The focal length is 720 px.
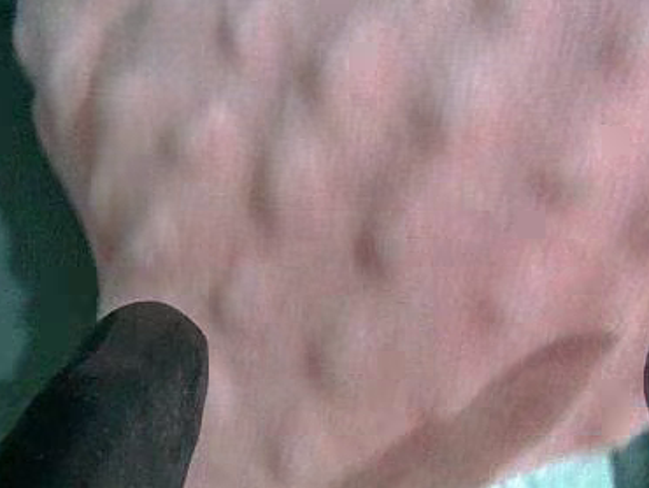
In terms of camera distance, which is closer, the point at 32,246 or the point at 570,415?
the point at 570,415

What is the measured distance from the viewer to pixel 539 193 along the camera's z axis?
0.350 feet

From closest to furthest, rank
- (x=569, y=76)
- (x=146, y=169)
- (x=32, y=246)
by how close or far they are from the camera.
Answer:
(x=569, y=76), (x=146, y=169), (x=32, y=246)

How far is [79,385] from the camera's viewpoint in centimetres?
7.8

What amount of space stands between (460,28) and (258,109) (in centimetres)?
3.5

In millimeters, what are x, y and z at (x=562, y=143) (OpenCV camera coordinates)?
(35, -15, 105)

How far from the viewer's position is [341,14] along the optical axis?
114mm

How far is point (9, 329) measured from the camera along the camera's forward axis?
0.673 ft

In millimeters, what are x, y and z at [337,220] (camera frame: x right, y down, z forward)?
(2, -4, 116)

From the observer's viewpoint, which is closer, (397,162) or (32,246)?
(397,162)

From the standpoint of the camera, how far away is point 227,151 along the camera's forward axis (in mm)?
122

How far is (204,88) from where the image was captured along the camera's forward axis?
124 millimetres

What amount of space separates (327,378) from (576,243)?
48 millimetres

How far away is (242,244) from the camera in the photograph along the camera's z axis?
4.88 inches

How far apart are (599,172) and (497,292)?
0.079 feet

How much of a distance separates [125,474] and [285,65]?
0.229ft

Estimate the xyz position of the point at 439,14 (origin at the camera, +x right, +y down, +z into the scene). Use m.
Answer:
(0.017, -0.034, 0.109)

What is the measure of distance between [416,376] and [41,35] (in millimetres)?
95

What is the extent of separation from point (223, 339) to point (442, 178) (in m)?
0.049

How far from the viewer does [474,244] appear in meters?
0.111

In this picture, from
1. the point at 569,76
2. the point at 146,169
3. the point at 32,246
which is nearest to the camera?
the point at 569,76

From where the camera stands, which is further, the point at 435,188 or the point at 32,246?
the point at 32,246

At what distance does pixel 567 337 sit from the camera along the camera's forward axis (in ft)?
0.379
